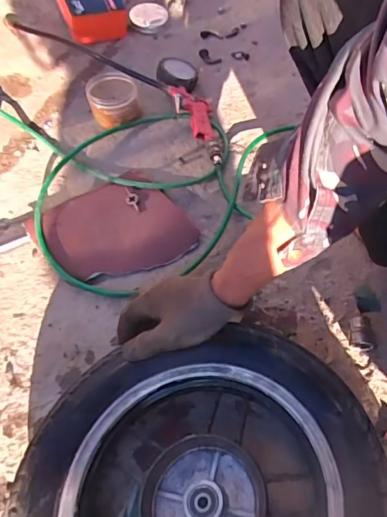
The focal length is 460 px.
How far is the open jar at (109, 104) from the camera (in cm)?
82.1
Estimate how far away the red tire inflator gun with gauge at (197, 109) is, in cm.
82.1
